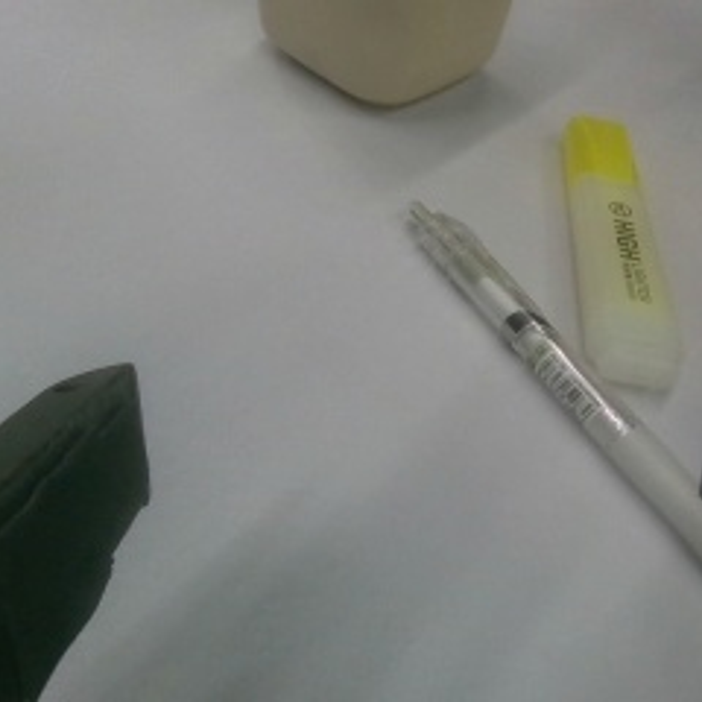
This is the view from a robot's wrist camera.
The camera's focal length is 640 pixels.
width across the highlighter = 1 inch.
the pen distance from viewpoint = 6 inches.
